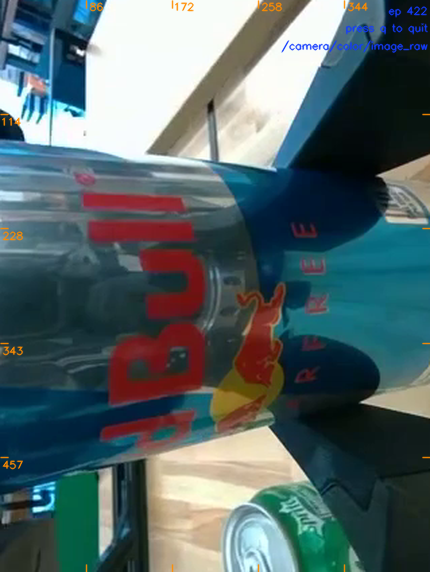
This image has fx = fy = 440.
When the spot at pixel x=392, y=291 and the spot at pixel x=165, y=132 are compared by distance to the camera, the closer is the spot at pixel x=392, y=291.
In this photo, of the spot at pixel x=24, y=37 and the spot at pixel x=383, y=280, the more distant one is the spot at pixel x=24, y=37.
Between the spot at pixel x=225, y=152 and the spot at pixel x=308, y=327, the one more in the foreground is the spot at pixel x=308, y=327.
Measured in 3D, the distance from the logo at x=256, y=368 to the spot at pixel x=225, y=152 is 451 millimeters.
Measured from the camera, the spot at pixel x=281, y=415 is 78 millimeters away.
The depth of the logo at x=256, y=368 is 69 millimeters.
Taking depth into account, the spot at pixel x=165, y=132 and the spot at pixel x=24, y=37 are 3571 millimeters apart.
